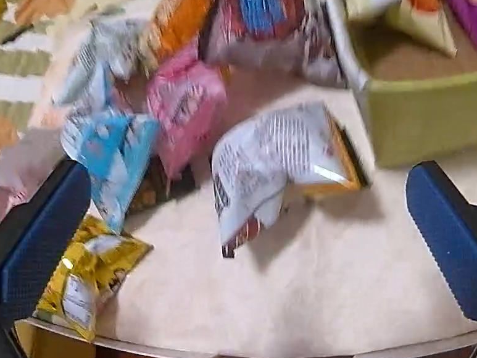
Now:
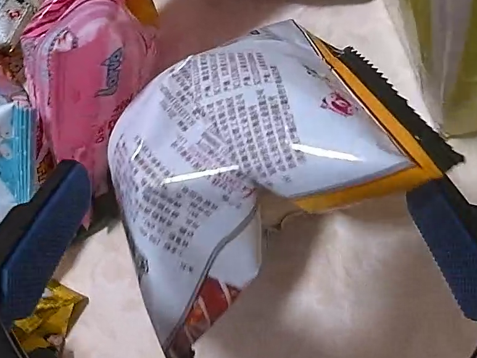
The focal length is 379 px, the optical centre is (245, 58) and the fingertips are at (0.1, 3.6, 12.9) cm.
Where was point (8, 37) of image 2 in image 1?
[124, 72]
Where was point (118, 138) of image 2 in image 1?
[225, 144]
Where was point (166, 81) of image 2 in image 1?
[258, 123]
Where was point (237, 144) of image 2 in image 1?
[285, 158]
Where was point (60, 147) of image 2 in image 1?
[174, 144]
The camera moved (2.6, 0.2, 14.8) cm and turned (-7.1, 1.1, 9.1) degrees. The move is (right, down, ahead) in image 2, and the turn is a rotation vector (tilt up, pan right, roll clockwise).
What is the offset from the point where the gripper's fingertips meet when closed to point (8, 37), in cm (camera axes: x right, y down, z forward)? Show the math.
Match in image 1: (124, 72)
Lens distortion: too large to triangulate
Depth ≈ 20.9 cm
Right of the camera ≈ -15.2 cm
Down from the camera ≈ -1.3 cm
From the fingertips = (right, down, depth) - fingertips = (-15.2, -1.3, 20.9) - (0.1, 3.6, 12.9) = (-15.3, -4.9, 8.0) cm
If I closed now, would that point be between the fingertips? no
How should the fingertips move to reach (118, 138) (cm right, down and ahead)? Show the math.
Match in image 1: (225, 144)
Lens distortion: small
Corrected for the turn = (225, 144) rotated by (7.1, -1.1, -9.1) degrees = (228, 99)
Shift in x = 228 - 118 = 110 px
Pixels from centre = 228 - 245 = -17 px
Depth = (focal length × move right - pixels from centre × move ahead) / shift = (379 × 2.6 - (-17) × 14.8) / 110 = (985.4 - (-251.6)) / 110 = 1237 / 110 = 11.2 cm
Right of the camera ≈ -4.0 cm
Down from the camera ≈ 2.5 cm
From the fingertips = (right, down, depth) - fingertips = (-4.0, 2.5, 11.2) - (0.1, 3.6, 12.9) = (-4.1, -1.1, -1.7) cm
If I closed now, would that point be between the fingertips? maybe
